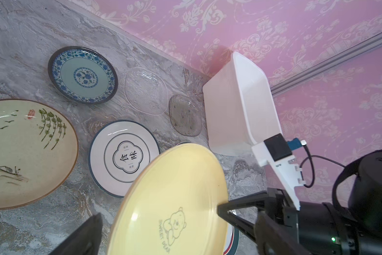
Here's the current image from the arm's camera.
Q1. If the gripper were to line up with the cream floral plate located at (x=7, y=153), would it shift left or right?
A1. Left

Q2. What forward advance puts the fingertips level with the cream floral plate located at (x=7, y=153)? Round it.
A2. Approximately 0.18 m

